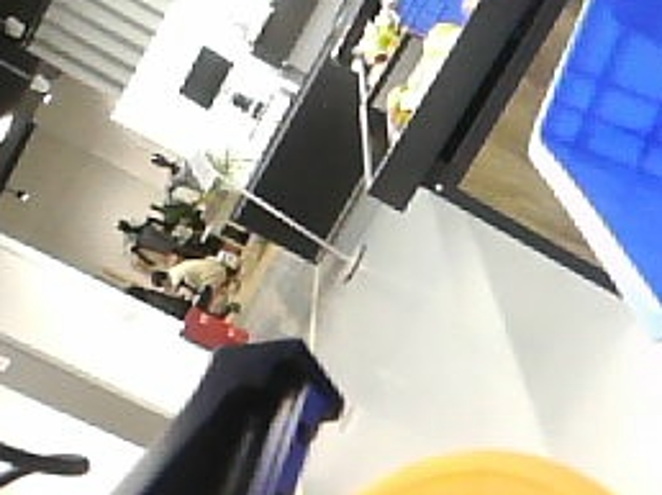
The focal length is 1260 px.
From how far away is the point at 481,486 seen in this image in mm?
124

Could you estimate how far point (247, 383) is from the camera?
8.83 inches

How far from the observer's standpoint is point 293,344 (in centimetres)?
23.6

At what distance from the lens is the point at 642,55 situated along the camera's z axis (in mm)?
899

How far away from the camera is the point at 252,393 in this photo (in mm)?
224

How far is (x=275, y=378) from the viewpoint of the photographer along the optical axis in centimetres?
22.9

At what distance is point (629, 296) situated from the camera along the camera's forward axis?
583 millimetres
